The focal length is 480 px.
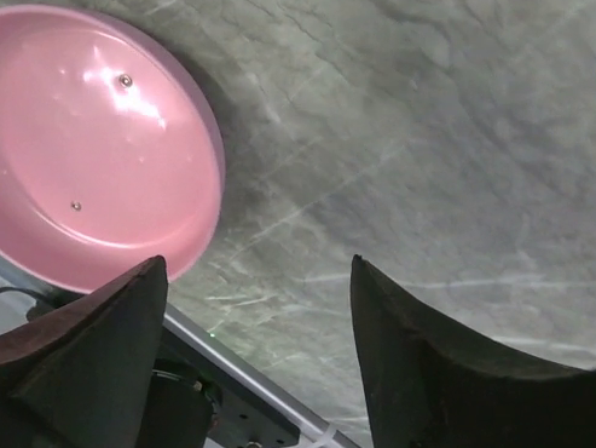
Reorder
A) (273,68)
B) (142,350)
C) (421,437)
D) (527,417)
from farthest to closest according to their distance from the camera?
(273,68) → (142,350) → (421,437) → (527,417)

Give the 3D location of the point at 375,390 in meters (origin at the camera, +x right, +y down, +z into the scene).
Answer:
(0.017, 0.037, 0.109)

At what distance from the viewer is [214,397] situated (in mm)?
305

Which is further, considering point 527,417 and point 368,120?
point 368,120

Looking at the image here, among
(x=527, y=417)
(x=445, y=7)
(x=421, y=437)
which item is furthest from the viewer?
(x=445, y=7)

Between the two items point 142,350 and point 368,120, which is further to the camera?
point 368,120

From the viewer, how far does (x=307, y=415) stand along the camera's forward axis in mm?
337

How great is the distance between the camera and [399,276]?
227 millimetres

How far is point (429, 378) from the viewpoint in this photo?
0.07m

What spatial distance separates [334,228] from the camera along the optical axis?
212 mm

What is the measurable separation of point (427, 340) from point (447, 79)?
0.340 ft

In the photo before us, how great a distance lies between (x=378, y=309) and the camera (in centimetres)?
10.5

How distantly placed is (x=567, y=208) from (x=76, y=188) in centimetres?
19.8

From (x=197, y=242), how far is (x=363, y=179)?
0.229 feet

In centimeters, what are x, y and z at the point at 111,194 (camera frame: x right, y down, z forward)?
(-7.9, -1.2, 19.6)

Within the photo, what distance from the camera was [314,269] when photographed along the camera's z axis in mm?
232

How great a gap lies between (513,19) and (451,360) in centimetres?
11.5

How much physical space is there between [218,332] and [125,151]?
136mm

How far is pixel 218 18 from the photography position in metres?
0.15

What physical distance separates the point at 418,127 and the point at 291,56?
0.05 meters

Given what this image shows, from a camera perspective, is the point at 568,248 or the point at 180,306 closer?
the point at 568,248

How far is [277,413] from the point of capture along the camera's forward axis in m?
0.34

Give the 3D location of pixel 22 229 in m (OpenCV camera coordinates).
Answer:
(-0.117, 0.002, 0.195)
